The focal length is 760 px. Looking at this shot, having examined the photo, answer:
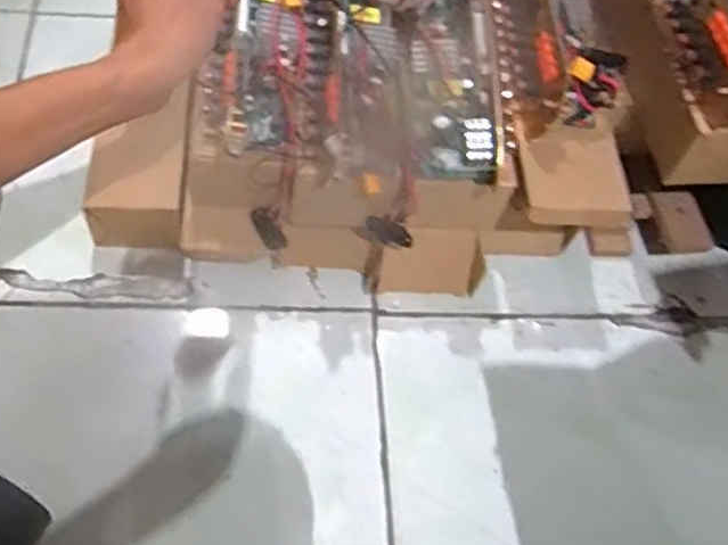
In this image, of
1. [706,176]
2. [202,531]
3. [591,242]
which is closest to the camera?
[202,531]

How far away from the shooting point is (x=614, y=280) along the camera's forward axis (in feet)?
2.677

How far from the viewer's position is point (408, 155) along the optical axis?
0.660 meters

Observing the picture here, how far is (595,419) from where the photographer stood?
738 millimetres

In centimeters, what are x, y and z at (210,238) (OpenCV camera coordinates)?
(-14.6, -3.2, 70.5)

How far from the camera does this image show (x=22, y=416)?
672mm

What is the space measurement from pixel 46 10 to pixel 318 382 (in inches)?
23.05

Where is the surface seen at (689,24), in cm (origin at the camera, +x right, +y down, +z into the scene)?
(27.5, -21.2, 67.7)

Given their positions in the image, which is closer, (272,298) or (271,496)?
(271,496)

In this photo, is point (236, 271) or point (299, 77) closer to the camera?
point (299, 77)

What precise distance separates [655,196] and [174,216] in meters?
0.493

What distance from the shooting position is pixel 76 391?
0.690m

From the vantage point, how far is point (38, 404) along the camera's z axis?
2.231 ft

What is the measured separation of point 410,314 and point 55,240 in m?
0.372

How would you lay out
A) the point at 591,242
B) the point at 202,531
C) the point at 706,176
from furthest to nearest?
the point at 591,242, the point at 706,176, the point at 202,531

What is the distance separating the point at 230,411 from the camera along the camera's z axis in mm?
698

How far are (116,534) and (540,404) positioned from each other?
1.319 feet

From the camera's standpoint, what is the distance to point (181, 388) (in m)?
0.699

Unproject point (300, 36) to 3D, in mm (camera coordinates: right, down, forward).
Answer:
(-59, -215, 685)

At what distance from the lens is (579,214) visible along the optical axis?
687 mm

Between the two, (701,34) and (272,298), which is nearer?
(701,34)

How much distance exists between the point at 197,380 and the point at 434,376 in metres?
0.227

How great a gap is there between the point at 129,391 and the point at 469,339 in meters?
0.333
